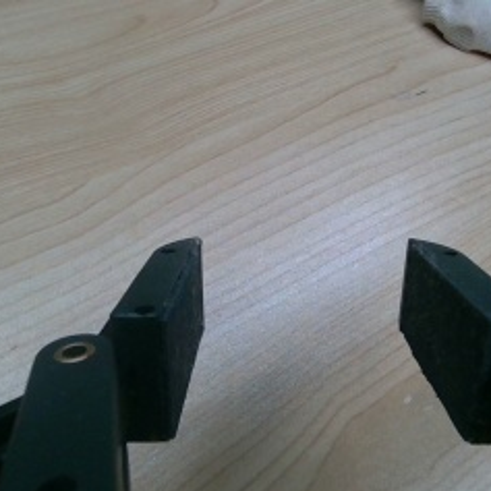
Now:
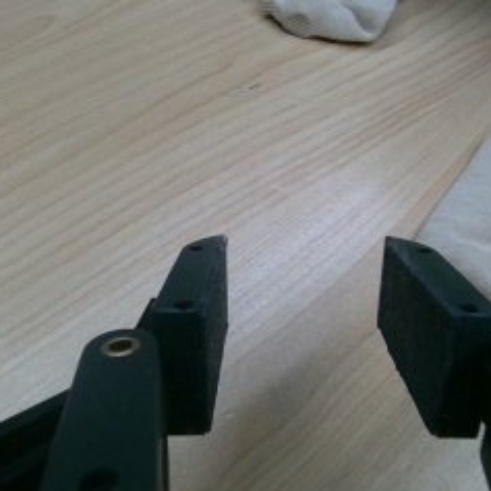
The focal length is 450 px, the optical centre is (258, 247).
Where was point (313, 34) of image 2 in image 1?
[475, 48]
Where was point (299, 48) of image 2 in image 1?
[460, 60]
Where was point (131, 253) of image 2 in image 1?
[321, 241]
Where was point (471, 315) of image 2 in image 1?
on the gripper
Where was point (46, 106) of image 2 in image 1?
[223, 87]
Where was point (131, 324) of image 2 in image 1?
[329, 309]
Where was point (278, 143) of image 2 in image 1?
[451, 153]
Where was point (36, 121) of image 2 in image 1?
[214, 99]
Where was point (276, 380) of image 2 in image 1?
hidden
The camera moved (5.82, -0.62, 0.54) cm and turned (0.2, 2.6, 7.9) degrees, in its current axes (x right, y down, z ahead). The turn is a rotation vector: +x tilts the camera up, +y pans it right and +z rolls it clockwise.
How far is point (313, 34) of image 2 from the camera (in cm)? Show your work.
Same point in image 1: (475, 48)
Lens distortion: small
Corrected for the turn = (475, 48) rotated by (-0.2, -2.6, -7.9) degrees = (422, 28)
Parallax in x = 422 − 313 = 109 px
Pixels from centre = 422 − 258 = 164 px
Depth = (focal length × move right − pixels from centre × move ahead) / parallax = (450 × 5.82 − 164 × 0.54) / 109 = (2619 − 88.56) / 109 = 2530.44 / 109 = 23.2 cm
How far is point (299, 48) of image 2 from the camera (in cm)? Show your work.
Same point in image 1: (460, 60)
Lens distortion: small
Corrected for the turn = (460, 60) rotated by (-0.2, -2.6, -7.9) degrees = (409, 41)
Parallax in x = 409 − 299 = 110 px
Pixels from centre = 409 − 258 = 151 px
Depth = (focal length × move right − pixels from centre × move ahead) / parallax = (450 × 5.82 − 151 × 0.54) / 110 = (2619 − 81.54) / 110 = 2537.46 / 110 = 23.1 cm
